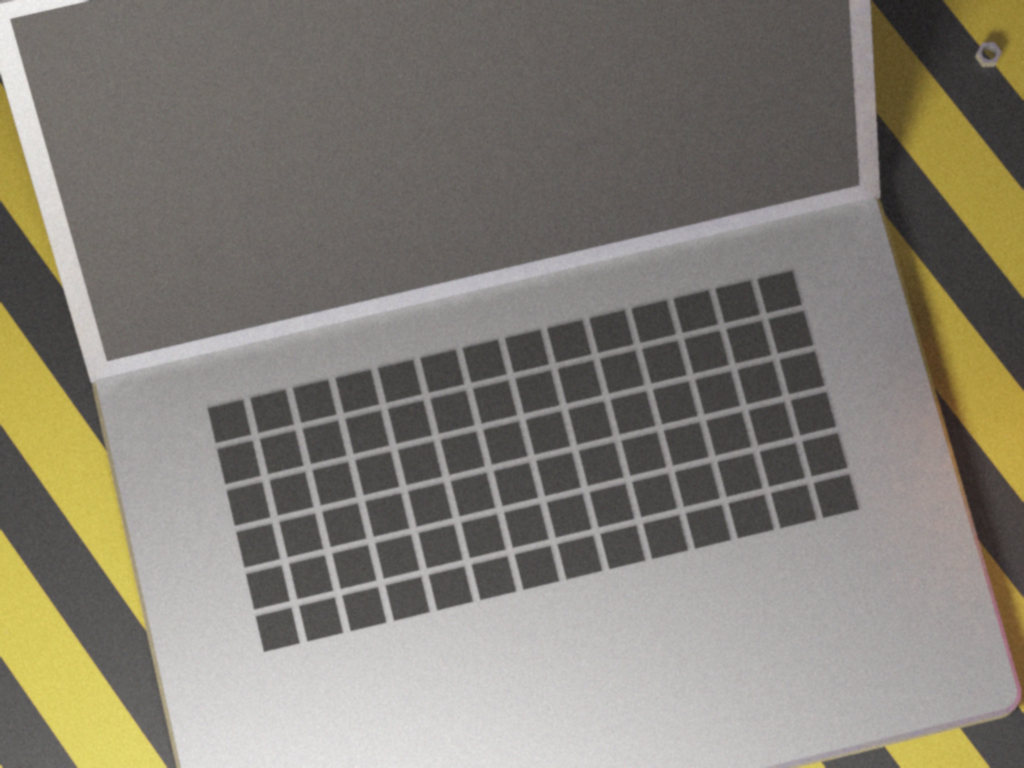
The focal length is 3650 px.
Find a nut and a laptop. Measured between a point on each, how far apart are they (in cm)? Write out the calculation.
Nut: at (988, 47), depth ≈ 164.3 cm
Laptop: at (507, 379), depth ≈ 159.2 cm
Offset across the image ≈ 26.3 cm
Depth offset = 164.3 − 159.2 = 5.1 cm
Distance = √(offset across the image² + depth offset²) = √(26.3² + 5.1²) = 26.8 cm
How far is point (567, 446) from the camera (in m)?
1.582
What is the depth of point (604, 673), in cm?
155.6
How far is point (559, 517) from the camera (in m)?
1.574
